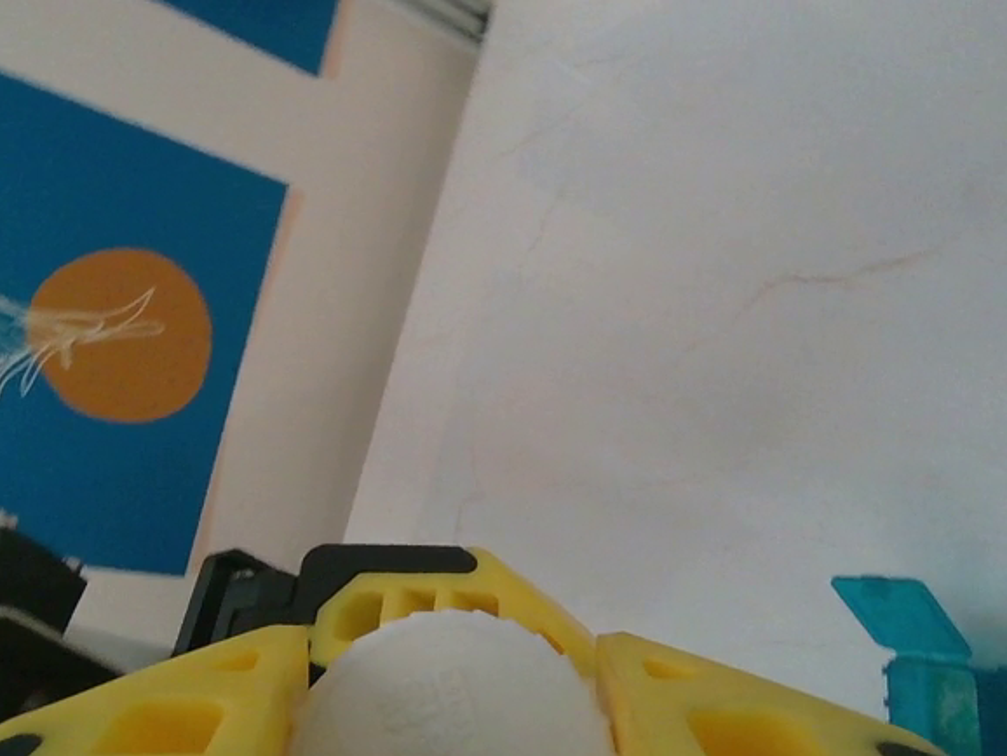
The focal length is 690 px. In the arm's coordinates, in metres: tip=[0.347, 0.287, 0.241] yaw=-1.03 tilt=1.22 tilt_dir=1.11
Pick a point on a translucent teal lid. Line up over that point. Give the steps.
Translucent teal lid: pixel (899, 614)
Going straight down, the gripper lands at: (455, 662)
Offset right in the image ≈ -0.023 m (as if seen from straight overhead; perspective puts the point's pixel right of the landing spot)
Offset up in the image ≈ 0.028 m
Image right, in the arm's axes = (cos(yaw), sin(yaw)) = (cos(-1.03), sin(-1.03)) = (0.515, -0.857)
Image up, in the arm's axes = (-sin(yaw), cos(yaw)) = (0.857, 0.515)
Move = offset right × image right + offset up × image up = -0.023 × (0.515, -0.857) + 0.028 × (0.857, 0.515) = (0.012, 0.034) m
Target = tip + move = (0.347, 0.287) + (0.012, 0.034) = (0.359, 0.321) m
Distance to move = √(0.012² + 0.034²) = 0.036 m
Lined up already (within 0.02 m)? 0.036 ≥ 0.02, so no
